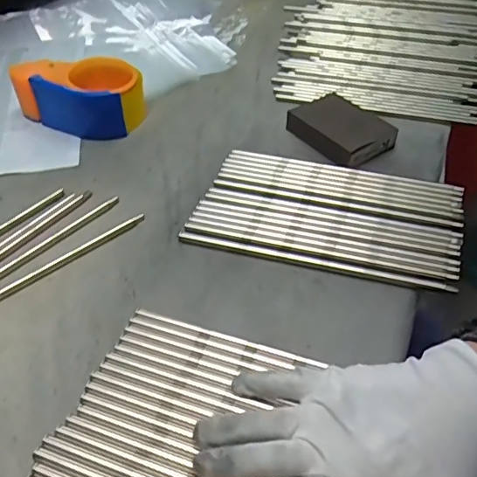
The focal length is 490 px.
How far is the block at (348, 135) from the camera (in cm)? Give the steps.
Edges: (293, 108), (382, 153)
True span ≈ 10.6 cm
Span in pixels = √((382 − 293)² + (153 − 108)²) = 100 px
Depth = focal length × true span ÷ span in pixels = 490 × 10.6 ÷ 100 = 51.9 cm
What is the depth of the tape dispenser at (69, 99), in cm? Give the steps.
Edges: (19, 104), (144, 96)
True span ≈ 14.1 cm
Span in pixels = √((144 − 19)² + (104 − 96)²) = 125 px
Depth = focal length × true span ÷ span in pixels = 490 × 14.1 ÷ 125 = 55.3 cm
